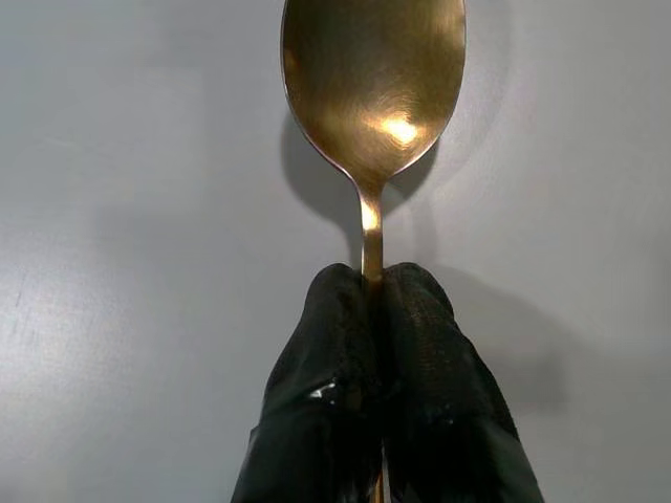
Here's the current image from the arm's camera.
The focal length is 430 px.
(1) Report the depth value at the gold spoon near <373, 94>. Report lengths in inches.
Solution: 4.0 inches
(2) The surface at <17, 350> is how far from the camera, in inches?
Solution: 4.8 inches
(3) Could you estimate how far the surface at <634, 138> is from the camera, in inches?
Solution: 4.5 inches
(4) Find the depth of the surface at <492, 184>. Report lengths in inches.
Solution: 4.6 inches
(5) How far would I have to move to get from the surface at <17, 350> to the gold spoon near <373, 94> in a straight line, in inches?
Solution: 4.8 inches
